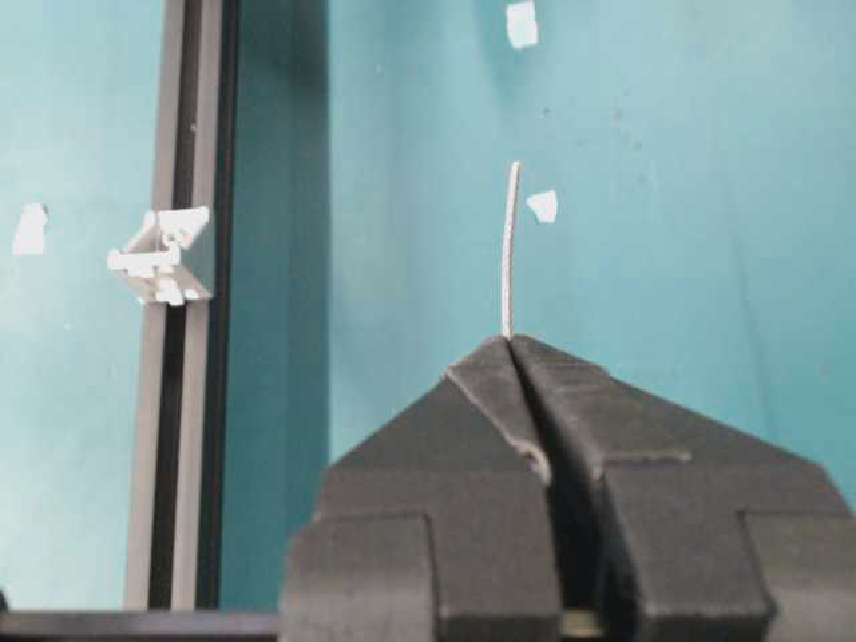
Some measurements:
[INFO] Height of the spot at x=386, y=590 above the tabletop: 20.3 centimeters.
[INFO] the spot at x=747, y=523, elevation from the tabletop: 19.5 centimeters.
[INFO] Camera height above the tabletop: 26.5 centimeters.
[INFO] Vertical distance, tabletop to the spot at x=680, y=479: 19.1 centimeters.
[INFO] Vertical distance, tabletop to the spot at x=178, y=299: 4.1 centimeters.
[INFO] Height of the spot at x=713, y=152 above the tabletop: 0.0 centimeters.
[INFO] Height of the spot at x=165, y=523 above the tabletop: 3.4 centimeters.
